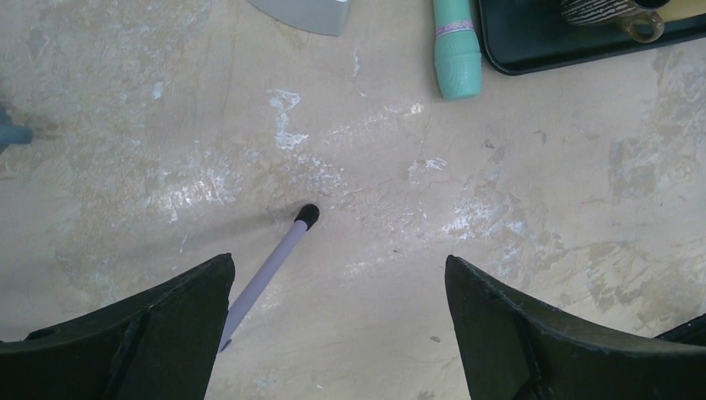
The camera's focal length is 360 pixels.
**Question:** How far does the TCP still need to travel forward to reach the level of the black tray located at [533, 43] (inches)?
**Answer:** Roughly 12.3 in

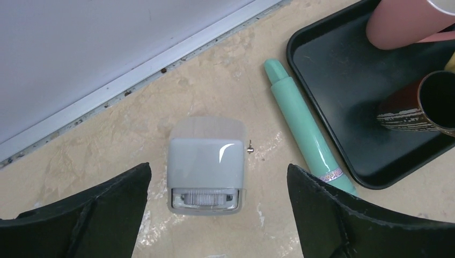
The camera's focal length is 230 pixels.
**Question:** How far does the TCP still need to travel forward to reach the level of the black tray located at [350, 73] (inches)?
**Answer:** Roughly 8.1 in

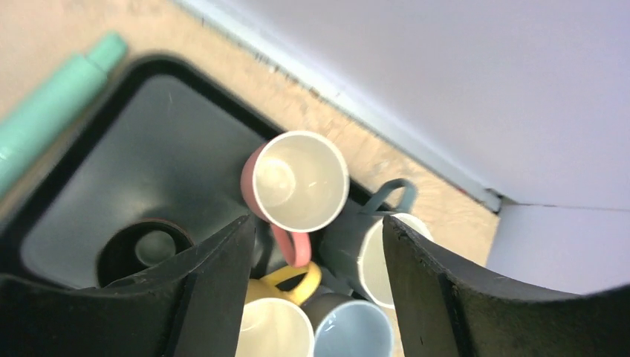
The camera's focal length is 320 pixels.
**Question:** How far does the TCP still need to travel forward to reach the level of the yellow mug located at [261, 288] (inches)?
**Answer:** Roughly 1.8 in

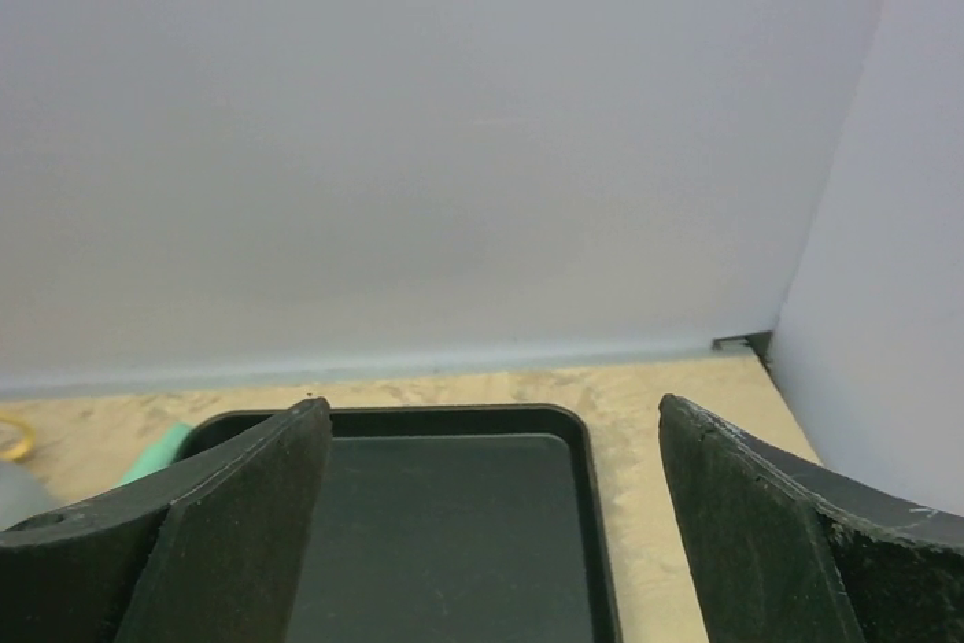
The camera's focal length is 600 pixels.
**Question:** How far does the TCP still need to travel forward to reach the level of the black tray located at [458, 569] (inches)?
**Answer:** Roughly 3.5 in

